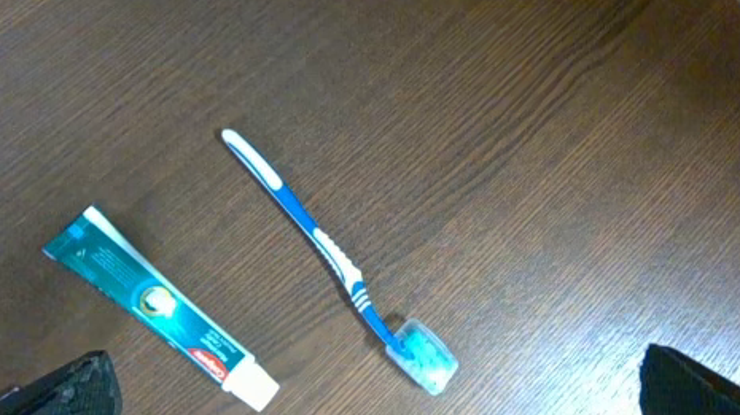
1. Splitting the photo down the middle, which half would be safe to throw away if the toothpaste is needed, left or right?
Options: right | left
right
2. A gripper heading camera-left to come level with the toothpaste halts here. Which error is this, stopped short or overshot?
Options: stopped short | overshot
stopped short
